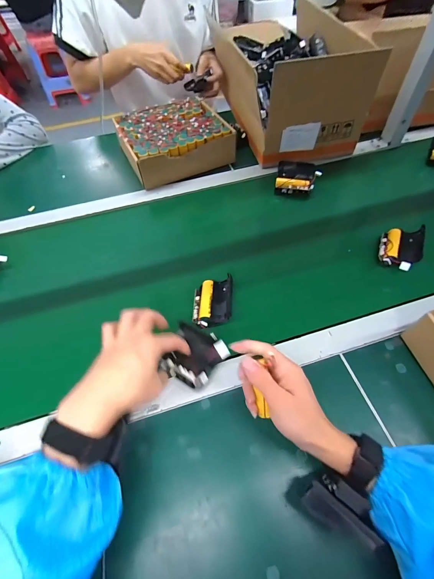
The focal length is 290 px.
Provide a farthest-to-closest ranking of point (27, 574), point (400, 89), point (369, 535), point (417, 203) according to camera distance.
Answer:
point (417, 203) → point (400, 89) → point (369, 535) → point (27, 574)

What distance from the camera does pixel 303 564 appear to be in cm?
32.8

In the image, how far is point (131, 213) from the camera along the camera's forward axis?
691 mm

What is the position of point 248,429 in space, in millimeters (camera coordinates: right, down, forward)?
(42, 188, 383)

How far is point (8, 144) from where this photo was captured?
73.6 cm

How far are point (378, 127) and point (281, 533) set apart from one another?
88.4 centimetres

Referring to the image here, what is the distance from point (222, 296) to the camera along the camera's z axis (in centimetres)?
46.5

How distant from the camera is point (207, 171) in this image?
0.69 meters

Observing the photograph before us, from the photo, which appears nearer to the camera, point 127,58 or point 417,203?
point 127,58

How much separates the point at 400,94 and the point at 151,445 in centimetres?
88.4

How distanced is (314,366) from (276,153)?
0.49 metres

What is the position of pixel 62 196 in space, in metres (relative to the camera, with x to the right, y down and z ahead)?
(-0.484, -0.292, 0.891)

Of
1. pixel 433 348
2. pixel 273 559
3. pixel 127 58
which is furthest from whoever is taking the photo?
pixel 127 58

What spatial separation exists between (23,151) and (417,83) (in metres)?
0.97

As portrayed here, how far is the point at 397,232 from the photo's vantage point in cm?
52.7

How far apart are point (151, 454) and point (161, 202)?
0.54 metres

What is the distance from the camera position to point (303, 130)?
635mm

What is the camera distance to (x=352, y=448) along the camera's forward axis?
28.5 centimetres

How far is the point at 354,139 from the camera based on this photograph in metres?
0.69

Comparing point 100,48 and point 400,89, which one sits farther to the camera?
point 100,48

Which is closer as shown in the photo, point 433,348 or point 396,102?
point 433,348

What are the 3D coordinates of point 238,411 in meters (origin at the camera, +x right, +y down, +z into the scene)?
(0.030, 0.167, 0.391)

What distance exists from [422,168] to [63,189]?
1.01 metres
